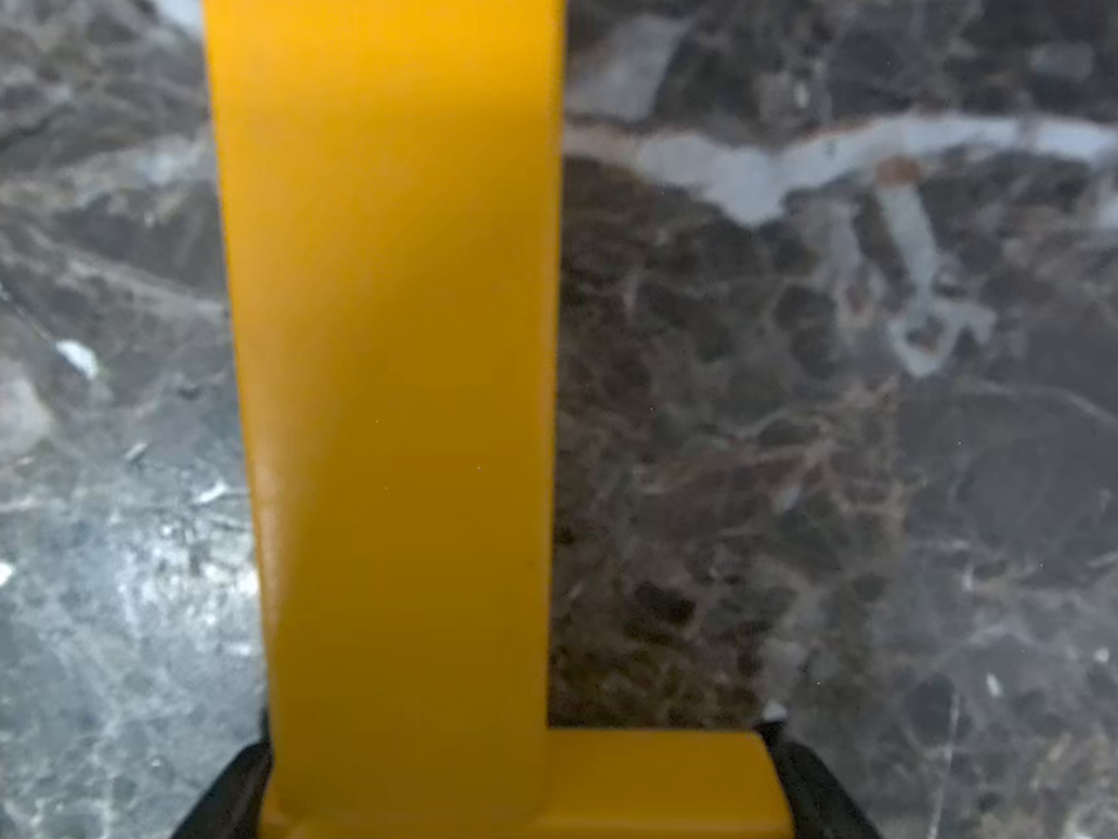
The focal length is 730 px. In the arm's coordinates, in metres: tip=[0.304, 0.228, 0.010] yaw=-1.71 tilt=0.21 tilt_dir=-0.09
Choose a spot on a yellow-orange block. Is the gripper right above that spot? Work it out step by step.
Yellow-orange block: at (388, 257)
Spot straight below the gripper: (520, 767)
Error right in the image: about -0.012 m
Error up in the image: about 0.065 m
Image right, in the arm's axes = (cos(yaw), sin(yaw)) = (cos(-1.71), sin(-1.71)) = (-0.139, -0.990)
Image up, in the arm's axes = (-sin(yaw), cos(yaw)) = (0.990, -0.139)
Move = error right * image right + error up * image up = -0.012 * (-0.139, -0.990) + 0.065 * (0.990, -0.139) = (0.066, 0.003) m
Target = tip + move = (0.304, 0.228) + (0.066, 0.003) = (0.370, 0.231) m
Length of the move = sqrt(0.066^2 + 0.003^2) = 0.066 m
Lined up (within 0.02 m)? 0.066 >= 0.02, so no
